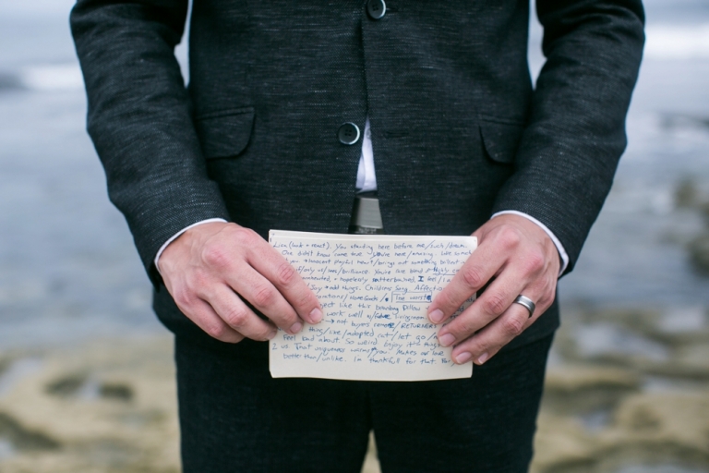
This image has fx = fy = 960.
Query: What's the actual width across the handwritten note card located at (370, 306)?
Result: 193mm or so.
Query: Quick question, how long is the white shirt cuff located at (546, 232)?
Result: About 79mm.
Query: Find the distance between the handwritten note card located at (370, 306) and the jacket pocket flap located at (225, 132).
Result: Around 240mm.
Query: the depth at the white shirt cuff located at (546, 232)?
Result: Maybe 922mm.
